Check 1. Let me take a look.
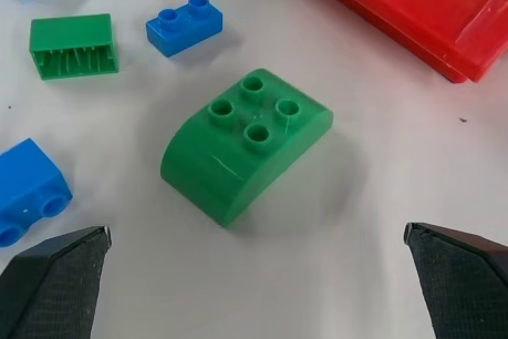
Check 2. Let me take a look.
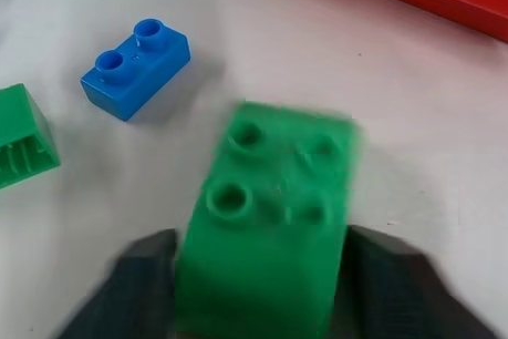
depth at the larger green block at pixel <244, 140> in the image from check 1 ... 5.8 inches
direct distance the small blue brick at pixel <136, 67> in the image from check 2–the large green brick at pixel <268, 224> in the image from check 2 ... 3.0 inches
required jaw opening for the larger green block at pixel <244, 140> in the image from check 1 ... 1.5 inches
